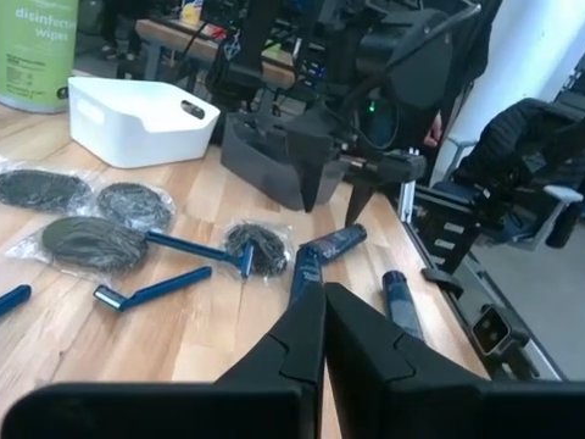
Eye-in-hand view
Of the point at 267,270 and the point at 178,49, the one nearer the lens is the point at 267,270.
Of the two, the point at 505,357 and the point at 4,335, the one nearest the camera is the point at 4,335.
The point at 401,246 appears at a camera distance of 64.3 centimeters.
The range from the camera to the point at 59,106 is 63.0 centimeters.
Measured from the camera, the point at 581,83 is 343.1 centimeters away.
